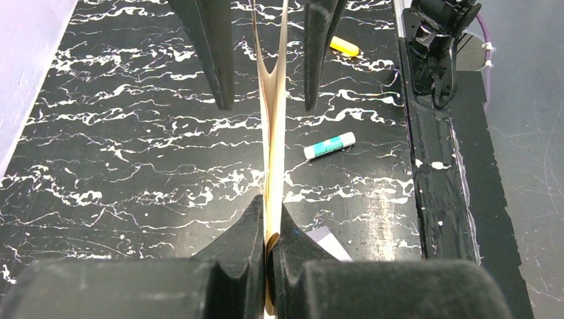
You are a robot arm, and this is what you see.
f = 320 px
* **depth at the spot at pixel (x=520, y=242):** 17.3 inches.
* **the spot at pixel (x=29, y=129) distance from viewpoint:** 23.2 inches.
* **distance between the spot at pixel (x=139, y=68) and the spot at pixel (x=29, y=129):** 9.3 inches.
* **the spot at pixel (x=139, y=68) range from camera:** 24.8 inches.
